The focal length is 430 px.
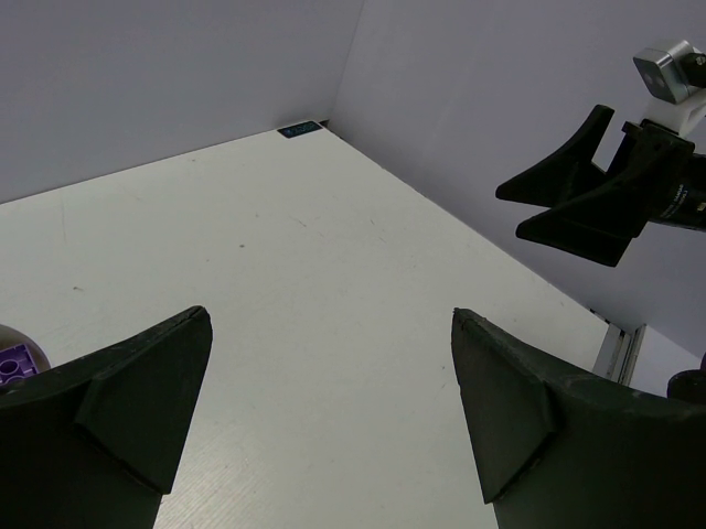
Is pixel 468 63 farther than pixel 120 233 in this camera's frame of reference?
Yes

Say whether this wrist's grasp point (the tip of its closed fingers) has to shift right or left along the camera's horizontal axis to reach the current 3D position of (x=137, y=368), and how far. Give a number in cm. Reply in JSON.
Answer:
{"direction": "left", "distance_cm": 4.2}

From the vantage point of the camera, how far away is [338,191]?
768 mm

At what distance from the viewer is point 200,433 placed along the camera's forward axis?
0.41 m

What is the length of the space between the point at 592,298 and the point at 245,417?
667 millimetres

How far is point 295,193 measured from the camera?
72.6 centimetres

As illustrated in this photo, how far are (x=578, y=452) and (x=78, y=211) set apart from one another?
0.63 meters

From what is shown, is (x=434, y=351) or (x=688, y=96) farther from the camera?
(x=434, y=351)

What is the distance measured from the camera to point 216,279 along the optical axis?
550 mm

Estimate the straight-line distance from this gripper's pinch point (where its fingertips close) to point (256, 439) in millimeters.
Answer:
328

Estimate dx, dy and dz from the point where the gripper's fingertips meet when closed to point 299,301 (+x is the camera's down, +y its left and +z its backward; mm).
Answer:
(26, 54, -417)

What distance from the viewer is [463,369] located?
0.433ft

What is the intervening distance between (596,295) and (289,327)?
0.59m

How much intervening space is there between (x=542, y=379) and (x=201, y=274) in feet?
1.69

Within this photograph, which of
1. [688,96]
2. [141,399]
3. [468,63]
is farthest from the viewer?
[468,63]

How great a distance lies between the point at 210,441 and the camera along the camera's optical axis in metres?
0.41

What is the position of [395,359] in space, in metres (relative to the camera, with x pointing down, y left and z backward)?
(0.115, -0.064, -0.547)

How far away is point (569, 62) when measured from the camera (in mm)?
662

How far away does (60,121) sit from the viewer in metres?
0.53

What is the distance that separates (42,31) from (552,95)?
0.70 meters

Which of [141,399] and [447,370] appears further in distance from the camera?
[447,370]

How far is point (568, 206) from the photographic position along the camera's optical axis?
332 mm

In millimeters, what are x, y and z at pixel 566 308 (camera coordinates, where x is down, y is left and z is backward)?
(67, -376, -730)

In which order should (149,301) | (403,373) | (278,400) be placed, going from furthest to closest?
(403,373)
(149,301)
(278,400)

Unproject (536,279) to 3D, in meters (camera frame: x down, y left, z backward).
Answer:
(0.019, -0.339, -0.761)

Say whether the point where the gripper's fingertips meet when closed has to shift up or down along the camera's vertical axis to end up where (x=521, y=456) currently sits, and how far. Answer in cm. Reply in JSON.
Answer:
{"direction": "down", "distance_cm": 2.2}

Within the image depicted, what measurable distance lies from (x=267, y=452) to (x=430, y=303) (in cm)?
32.3
